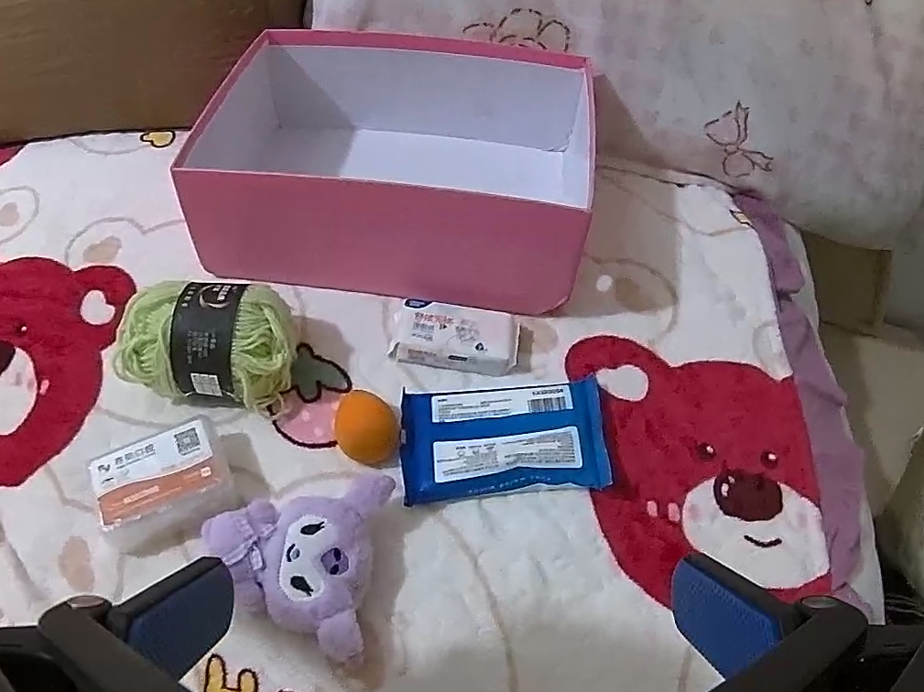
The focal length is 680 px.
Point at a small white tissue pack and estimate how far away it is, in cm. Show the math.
Pixel: (455, 338)
Edges: (393, 329), (518, 346)
Apparent size = sqrt((518 - 393)**2 + (346 - 329)**2) = 126 px
Physical size ~ 8.7 cm
Depth = focal length * physical size / apparent size = 680 * 8.7 / 126 = 47.0 cm
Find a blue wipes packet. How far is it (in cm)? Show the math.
Pixel: (506, 447)
Edges: (400, 450), (603, 432)
Apparent size = sqrt((603 - 400)**2 + (450 - 432)**2) = 204 px
Physical size ~ 12.9 cm
Depth = focal length * physical size / apparent size = 680 * 12.9 / 204 = 43.0 cm
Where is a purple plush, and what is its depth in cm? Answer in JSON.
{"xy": [298, 566], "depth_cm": 35.5}
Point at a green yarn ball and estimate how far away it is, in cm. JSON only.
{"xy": [204, 342], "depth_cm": 41.1}
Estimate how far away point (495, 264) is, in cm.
45.9
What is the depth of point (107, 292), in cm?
50.3
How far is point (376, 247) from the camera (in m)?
0.462
